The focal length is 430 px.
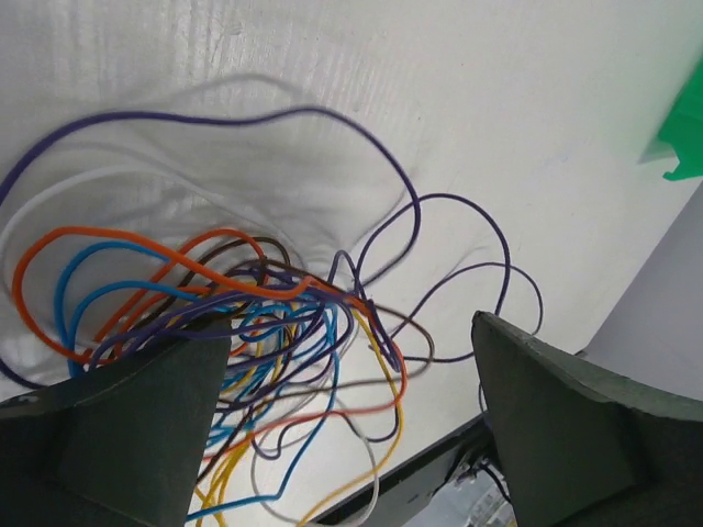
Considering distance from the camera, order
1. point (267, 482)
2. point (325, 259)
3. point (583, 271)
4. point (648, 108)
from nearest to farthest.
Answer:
1. point (325, 259)
2. point (267, 482)
3. point (648, 108)
4. point (583, 271)

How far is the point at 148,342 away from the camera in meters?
0.113

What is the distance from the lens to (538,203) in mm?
278

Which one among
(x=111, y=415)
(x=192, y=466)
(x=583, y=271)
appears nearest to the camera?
(x=111, y=415)

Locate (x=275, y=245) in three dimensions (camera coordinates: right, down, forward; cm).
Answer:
(-2.7, -0.9, 15.0)

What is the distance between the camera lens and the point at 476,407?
46.4 cm

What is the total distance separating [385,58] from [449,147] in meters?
0.059

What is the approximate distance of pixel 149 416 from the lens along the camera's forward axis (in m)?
0.092

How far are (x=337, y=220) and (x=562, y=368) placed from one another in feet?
0.319

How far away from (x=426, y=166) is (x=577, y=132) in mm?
134

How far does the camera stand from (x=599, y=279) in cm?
51.4

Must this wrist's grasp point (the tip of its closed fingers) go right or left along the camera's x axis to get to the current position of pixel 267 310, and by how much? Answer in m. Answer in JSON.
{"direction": "left", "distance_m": 0.029}

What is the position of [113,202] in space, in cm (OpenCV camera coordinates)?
(-6.0, -1.7, 10.7)

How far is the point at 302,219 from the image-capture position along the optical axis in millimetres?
152

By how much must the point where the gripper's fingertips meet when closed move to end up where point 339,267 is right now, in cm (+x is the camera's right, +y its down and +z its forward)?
(-0.4, -1.8, 3.1)

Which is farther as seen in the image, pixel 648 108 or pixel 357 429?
pixel 648 108

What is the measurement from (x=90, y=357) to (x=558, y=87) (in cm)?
23.2

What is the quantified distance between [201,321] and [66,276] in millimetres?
37

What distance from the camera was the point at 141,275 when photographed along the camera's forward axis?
121 millimetres

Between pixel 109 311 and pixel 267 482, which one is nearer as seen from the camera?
pixel 109 311

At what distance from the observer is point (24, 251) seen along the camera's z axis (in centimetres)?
9.9

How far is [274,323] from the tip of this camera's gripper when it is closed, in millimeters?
27

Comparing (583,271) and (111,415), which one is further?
(583,271)

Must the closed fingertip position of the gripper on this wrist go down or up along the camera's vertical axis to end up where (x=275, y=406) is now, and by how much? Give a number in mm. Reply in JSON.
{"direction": "down", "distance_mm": 48}

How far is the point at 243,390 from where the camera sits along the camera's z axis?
6.87 inches

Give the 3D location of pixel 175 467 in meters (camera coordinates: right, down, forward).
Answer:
(-0.043, 0.048, 0.104)

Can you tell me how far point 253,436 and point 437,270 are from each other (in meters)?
0.128
